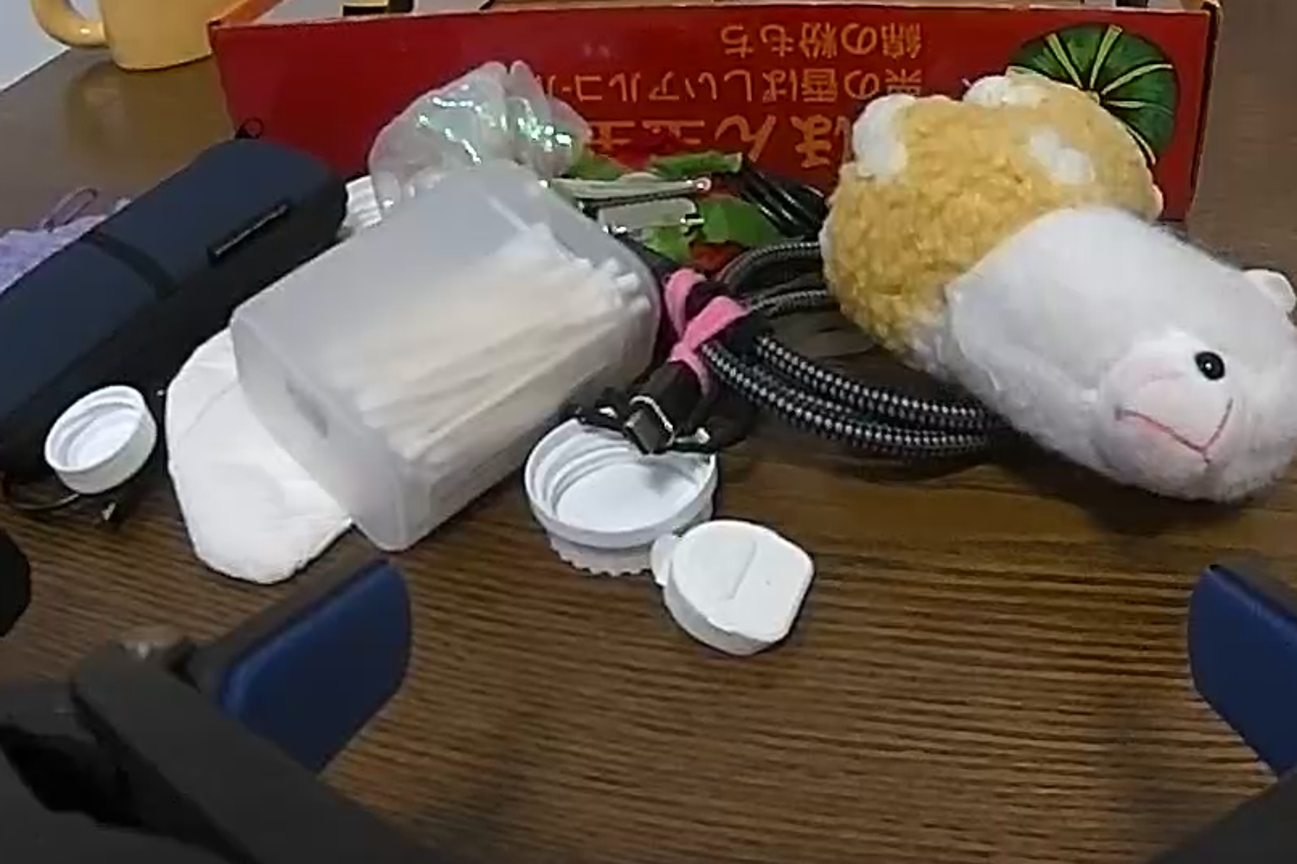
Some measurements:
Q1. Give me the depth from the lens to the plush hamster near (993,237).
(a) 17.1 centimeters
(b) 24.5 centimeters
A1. b

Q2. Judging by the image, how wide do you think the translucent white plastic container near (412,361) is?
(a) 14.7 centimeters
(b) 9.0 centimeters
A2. b

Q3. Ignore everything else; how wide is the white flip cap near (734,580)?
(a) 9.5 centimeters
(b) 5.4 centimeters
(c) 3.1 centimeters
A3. c

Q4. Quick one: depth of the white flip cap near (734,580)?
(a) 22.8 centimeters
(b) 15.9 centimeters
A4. a

